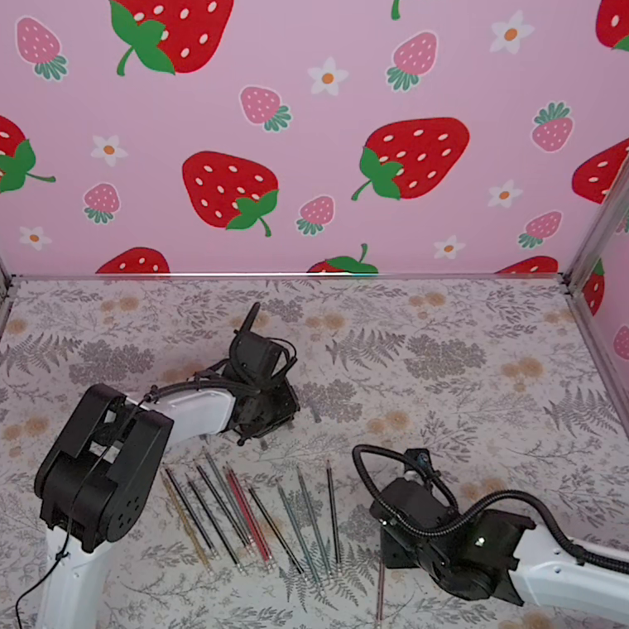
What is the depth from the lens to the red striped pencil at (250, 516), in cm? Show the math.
Actual size ~ 16.3 cm
Edges: (228, 468), (272, 564)
Size in the image = sqrt((272 - 228)**2 + (564 - 468)**2) = 106 px
Focal length ~ 600 px
Depth = focal length * actual size / size in the image = 600 * 16.3 / 106 = 92.3 cm
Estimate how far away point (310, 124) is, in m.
1.013
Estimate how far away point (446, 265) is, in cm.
125.8
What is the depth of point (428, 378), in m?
1.087
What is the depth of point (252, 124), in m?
1.017
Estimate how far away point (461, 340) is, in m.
1.143
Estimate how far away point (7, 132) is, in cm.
102.9
